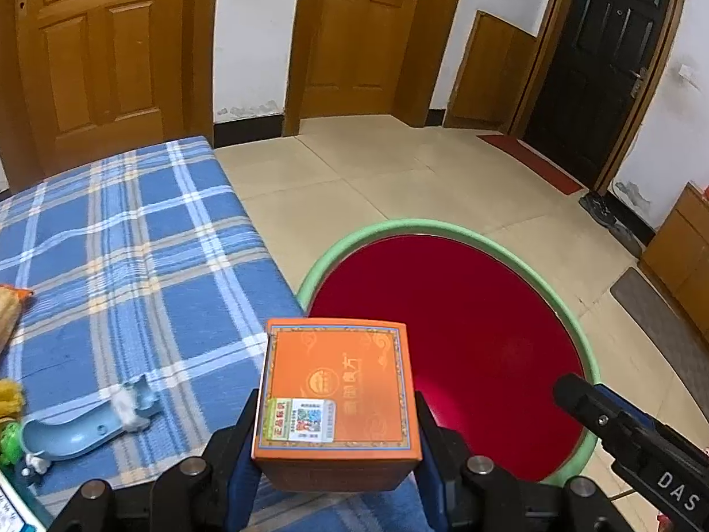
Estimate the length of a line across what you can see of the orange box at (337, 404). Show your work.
Physical size ≈ 4.1 cm
Edge pixels: (259, 404), (414, 405)
Apparent size = √((414 − 259)² + (405 − 404)²) = 155 px
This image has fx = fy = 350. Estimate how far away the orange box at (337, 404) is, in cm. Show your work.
Depth = focal length × physical size ÷ apparent size = 350 × 4.1 ÷ 155 = 9.3 cm
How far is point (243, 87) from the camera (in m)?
1.292
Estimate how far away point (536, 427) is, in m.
0.266
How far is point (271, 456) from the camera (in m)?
0.082
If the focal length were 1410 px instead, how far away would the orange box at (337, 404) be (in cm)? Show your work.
Depth = focal length × physical size ÷ apparent size = 1410 × 4.1 ÷ 155 = 37.3 cm
